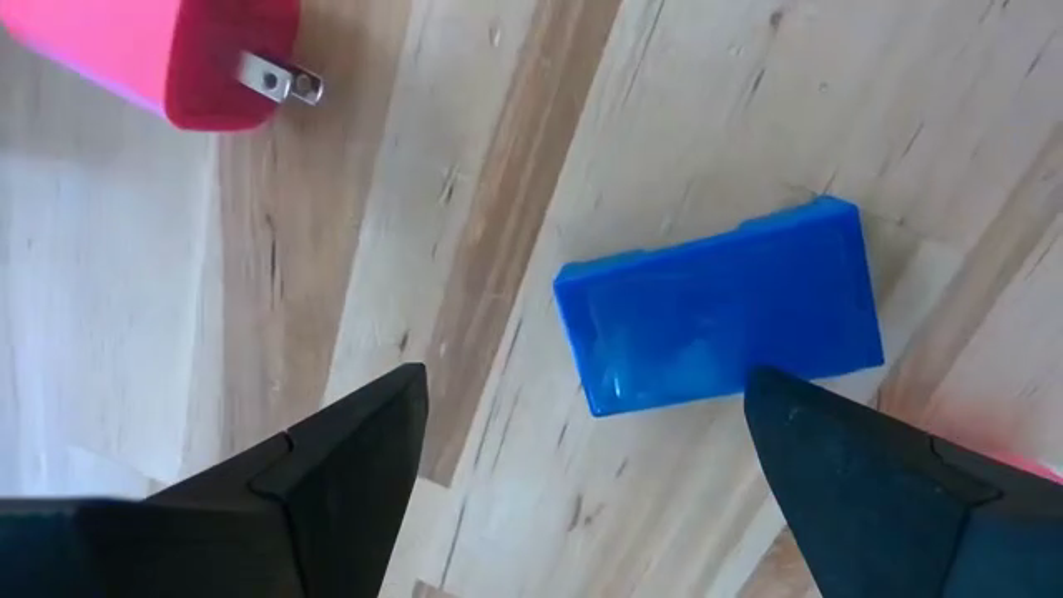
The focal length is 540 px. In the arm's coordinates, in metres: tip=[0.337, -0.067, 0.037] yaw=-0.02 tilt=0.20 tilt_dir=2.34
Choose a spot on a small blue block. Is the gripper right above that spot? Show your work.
Small blue block: pixel (718, 326)
Where the gripper would land: (587, 379)
Gap right in the picture: about 0.027 m
Gap up in the picture: about 0.015 m
Picture right, in the arm's axes = (cos(yaw), sin(yaw)) = (cos(-0.02), sin(-0.02)) = (1.000, -0.020)
Picture up, in the arm's axes = (-sin(yaw), cos(yaw)) = (0.020, 1.000)
Move = gap right * picture right + gap up * picture up = 0.027 * (1.000, -0.020) + 0.015 * (0.020, 1.000) = (0.027, 0.014) m
New position = tip + move = (0.337, -0.067) + (0.027, 0.014) = (0.364, -0.053) m
Distance to move = sqrt(0.027^2 + 0.014^2) = 0.030 m
Lined up (within 0.02 m)? 0.030 >= 0.02, so no
